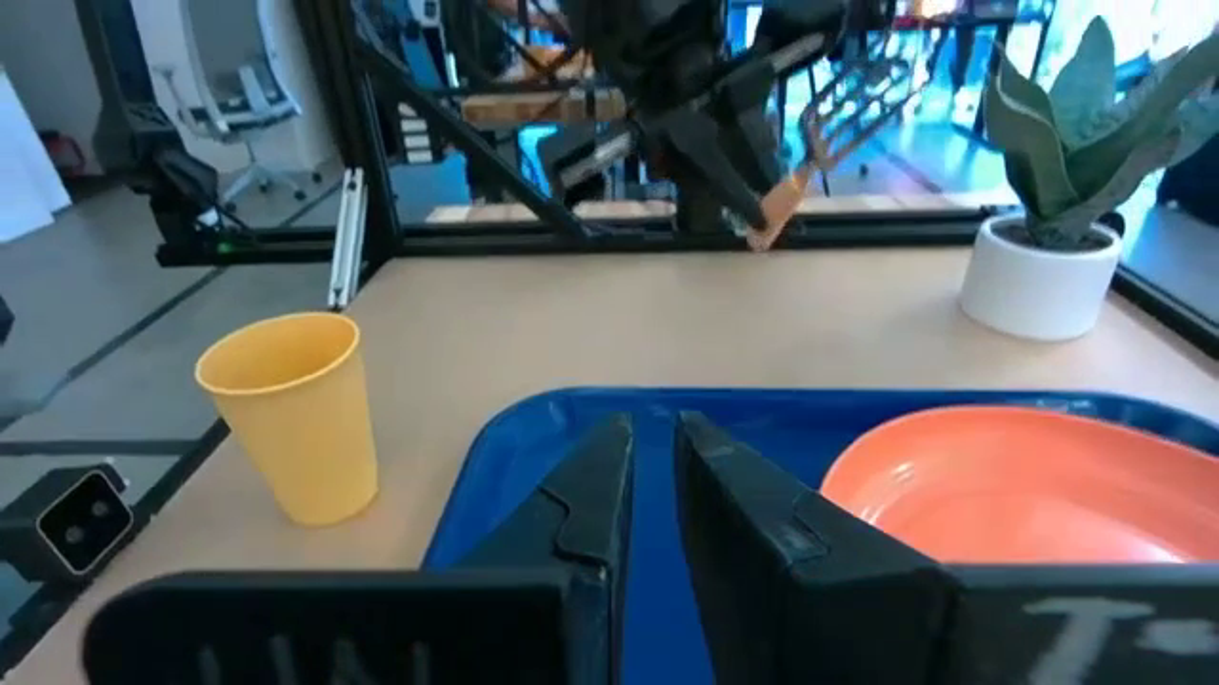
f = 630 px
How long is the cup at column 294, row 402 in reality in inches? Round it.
5 inches.
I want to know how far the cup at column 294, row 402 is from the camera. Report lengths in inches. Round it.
12 inches.
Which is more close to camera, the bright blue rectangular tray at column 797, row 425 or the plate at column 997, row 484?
The plate.
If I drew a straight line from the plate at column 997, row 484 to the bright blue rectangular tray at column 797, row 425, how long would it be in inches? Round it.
5 inches.
